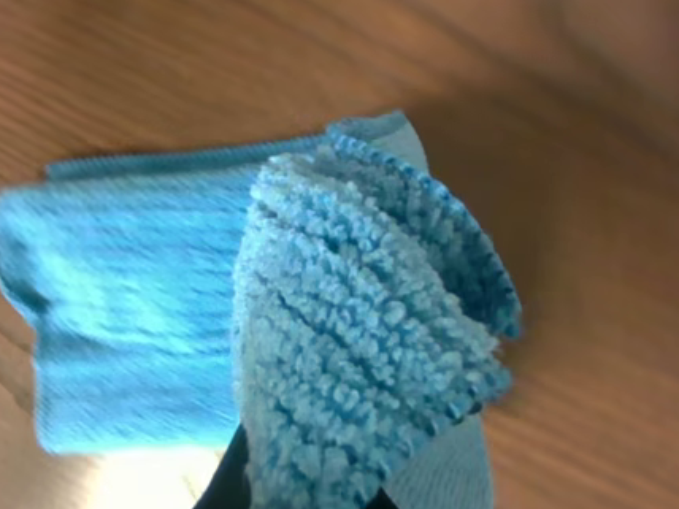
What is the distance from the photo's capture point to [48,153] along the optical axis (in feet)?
0.70

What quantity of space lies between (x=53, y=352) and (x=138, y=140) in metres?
0.10

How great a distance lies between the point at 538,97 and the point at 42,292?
0.707 ft

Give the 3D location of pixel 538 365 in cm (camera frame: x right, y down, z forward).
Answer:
(7.5, 4.2, 20.4)

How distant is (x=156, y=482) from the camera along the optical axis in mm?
211

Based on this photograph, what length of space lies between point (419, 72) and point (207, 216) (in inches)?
4.01

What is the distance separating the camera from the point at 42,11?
21.3 cm

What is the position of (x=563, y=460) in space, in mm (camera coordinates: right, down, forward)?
(84, 78, 204)

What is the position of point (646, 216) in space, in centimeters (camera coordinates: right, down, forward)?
(11.3, -1.4, 20.3)

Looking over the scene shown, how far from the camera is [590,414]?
0.20m

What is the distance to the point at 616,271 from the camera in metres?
0.20

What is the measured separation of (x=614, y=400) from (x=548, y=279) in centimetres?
5.0

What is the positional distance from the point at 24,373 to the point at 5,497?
0.06 m

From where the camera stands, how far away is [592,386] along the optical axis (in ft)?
0.67

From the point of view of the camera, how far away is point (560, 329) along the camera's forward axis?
20.4 cm

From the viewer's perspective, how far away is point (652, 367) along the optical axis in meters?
0.20

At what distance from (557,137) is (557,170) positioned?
0.01 m

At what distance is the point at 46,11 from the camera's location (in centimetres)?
21.3
